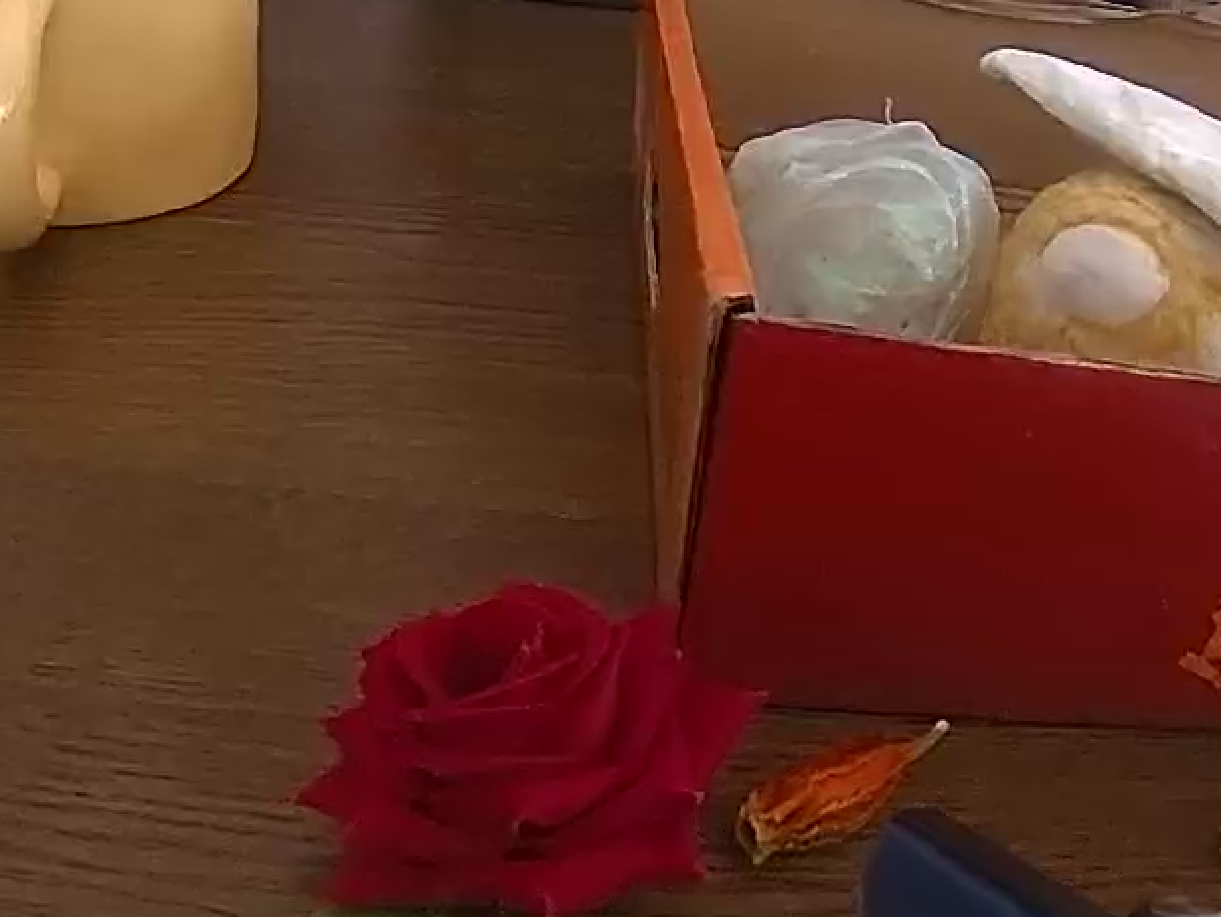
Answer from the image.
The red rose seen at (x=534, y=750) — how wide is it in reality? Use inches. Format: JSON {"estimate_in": 2.0}
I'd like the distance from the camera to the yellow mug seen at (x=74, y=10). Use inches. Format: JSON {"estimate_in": 13.2}
